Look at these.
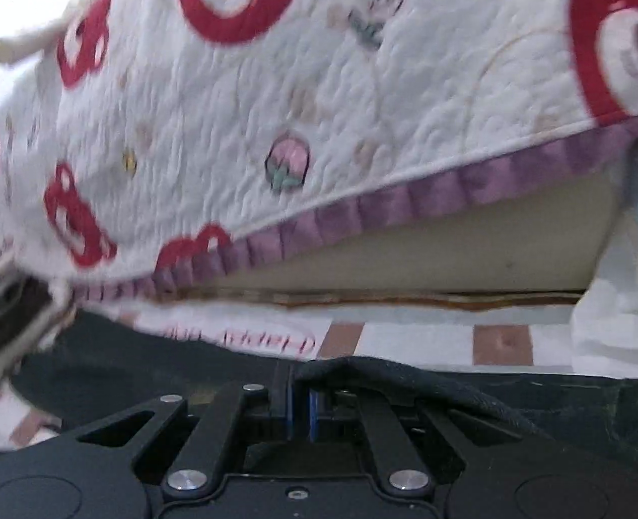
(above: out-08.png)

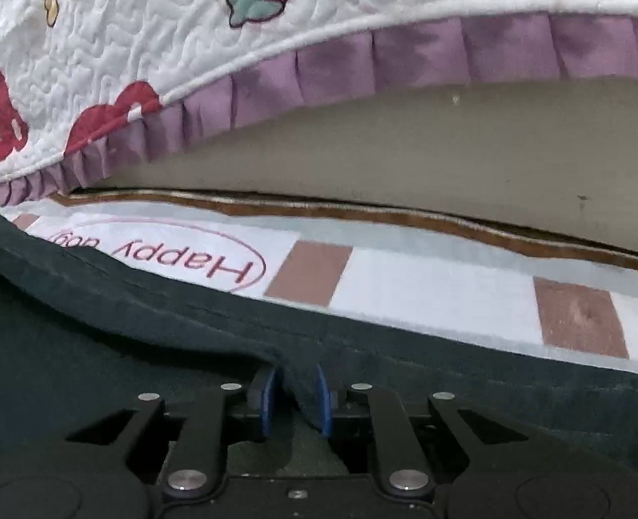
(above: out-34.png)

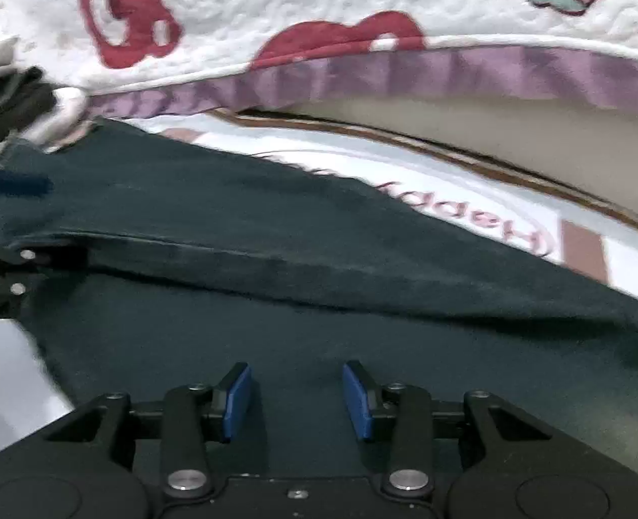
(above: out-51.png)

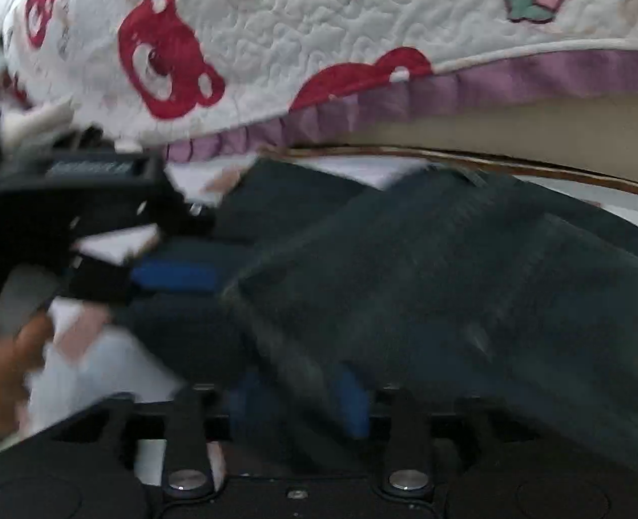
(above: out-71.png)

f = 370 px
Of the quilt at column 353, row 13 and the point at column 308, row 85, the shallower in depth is the quilt at column 353, row 13.
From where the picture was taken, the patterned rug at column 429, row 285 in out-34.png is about 241 millimeters away.
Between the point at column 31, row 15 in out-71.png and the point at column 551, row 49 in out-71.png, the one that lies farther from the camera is the point at column 31, row 15 in out-71.png.
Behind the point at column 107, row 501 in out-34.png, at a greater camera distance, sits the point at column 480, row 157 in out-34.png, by 220 millimeters.
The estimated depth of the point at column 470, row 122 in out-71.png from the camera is 377 millimeters.
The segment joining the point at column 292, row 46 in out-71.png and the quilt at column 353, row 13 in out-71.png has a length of 94 millimeters.
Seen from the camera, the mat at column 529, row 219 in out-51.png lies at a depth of 269 millimeters.
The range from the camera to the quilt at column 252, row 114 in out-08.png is 436 millimeters.
